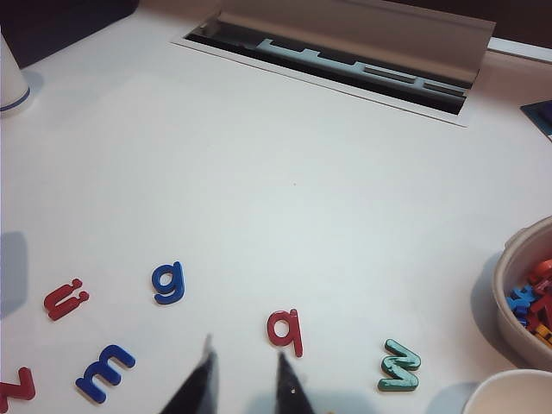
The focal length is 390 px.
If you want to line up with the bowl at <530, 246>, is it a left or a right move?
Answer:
right
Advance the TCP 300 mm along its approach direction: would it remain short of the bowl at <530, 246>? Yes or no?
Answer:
No
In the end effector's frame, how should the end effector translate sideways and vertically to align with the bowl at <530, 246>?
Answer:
173 mm to the right; 80 mm down
